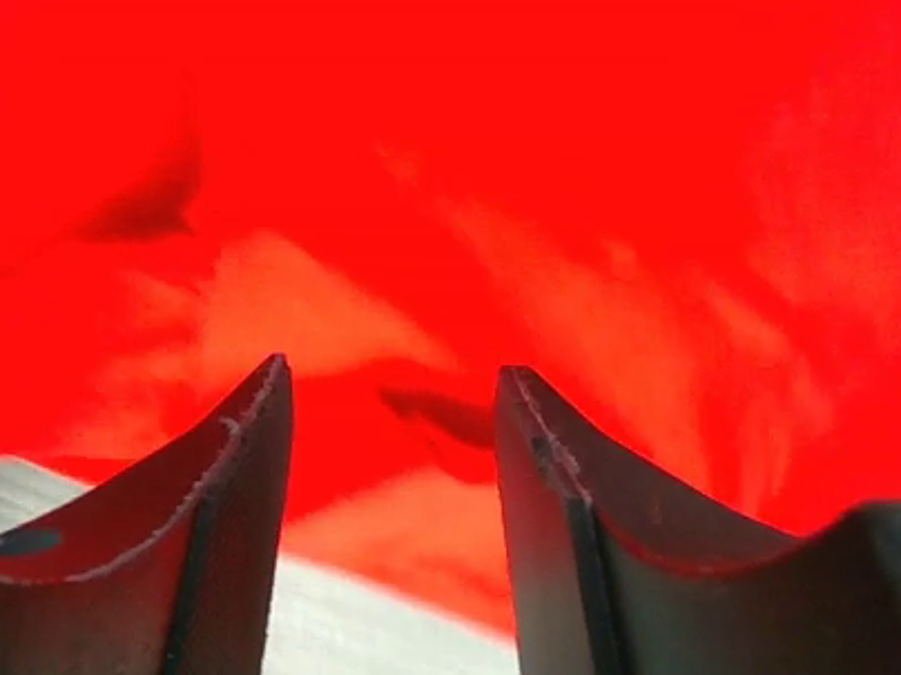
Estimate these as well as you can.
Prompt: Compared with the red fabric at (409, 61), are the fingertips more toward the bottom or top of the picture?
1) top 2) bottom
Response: 2)

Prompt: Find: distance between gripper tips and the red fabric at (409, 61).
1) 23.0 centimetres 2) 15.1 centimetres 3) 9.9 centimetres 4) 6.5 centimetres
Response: 4)

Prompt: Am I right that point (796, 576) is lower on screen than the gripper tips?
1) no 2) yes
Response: 2)

